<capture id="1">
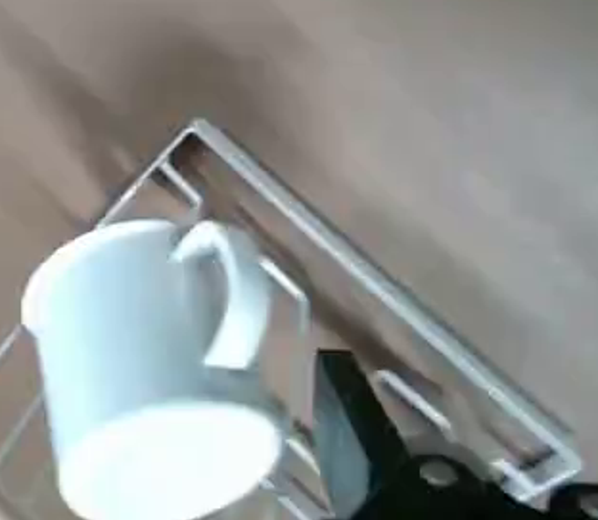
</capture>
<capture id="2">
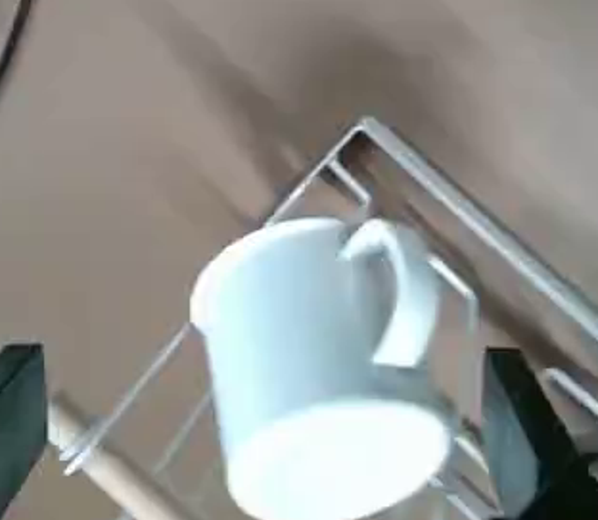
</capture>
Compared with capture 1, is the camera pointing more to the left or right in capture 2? Left.
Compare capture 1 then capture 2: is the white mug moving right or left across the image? Right.
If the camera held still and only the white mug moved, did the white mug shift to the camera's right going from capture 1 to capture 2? Yes.
